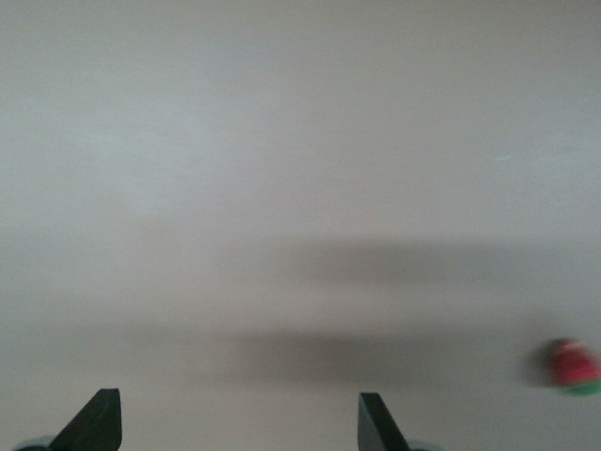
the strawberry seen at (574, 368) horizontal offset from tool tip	right: 9 inches
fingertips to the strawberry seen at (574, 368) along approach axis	4 inches
